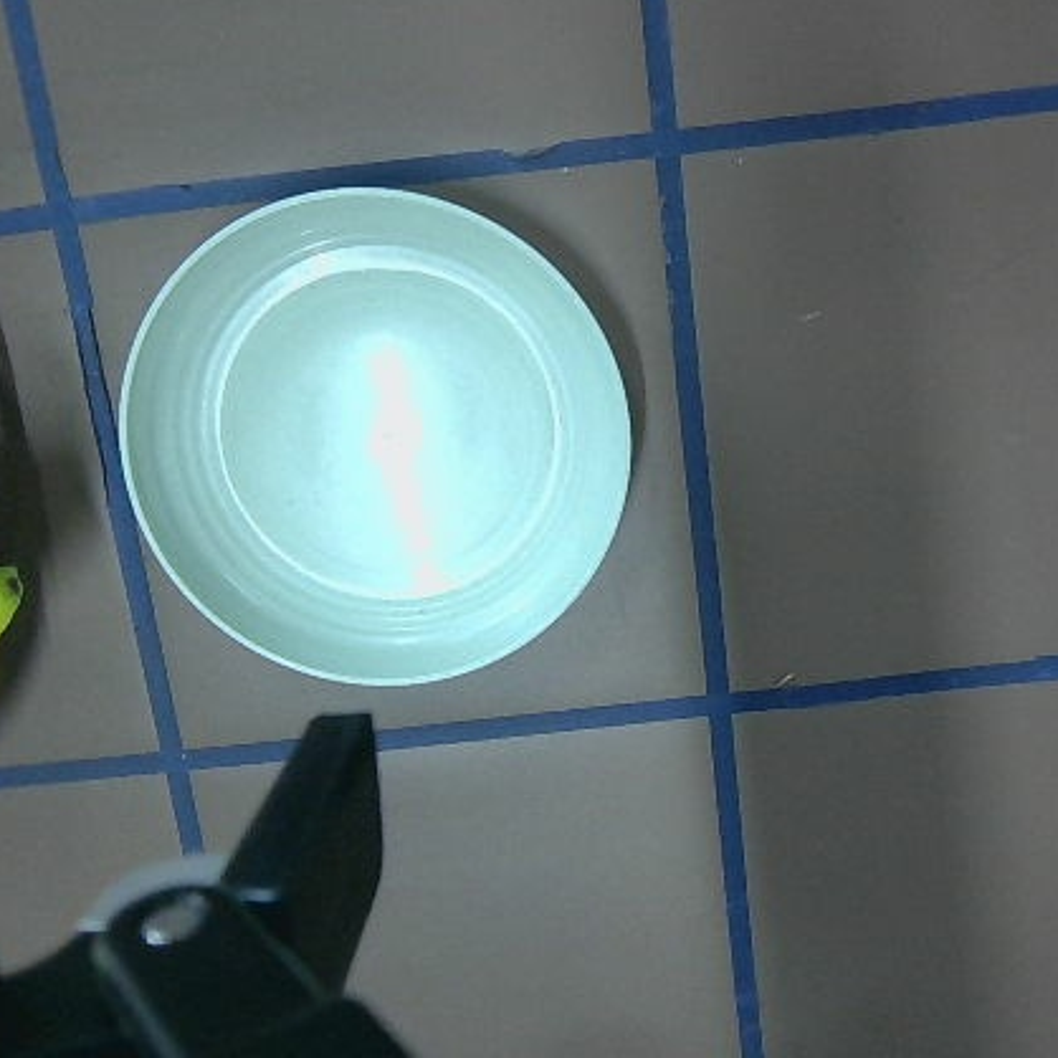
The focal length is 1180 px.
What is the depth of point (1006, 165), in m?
0.46
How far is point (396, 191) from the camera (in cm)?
43.7
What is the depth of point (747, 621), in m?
0.50
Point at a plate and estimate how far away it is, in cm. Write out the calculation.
Location: (375, 423)
Endpoints: (122, 437), (628, 437)
Apparent size = 628 − 122 = 506 px
Physical size ≈ 19.6 cm
Depth = focal length × physical size / apparent size = 1180 × 19.6 / 506 = 45.7 cm
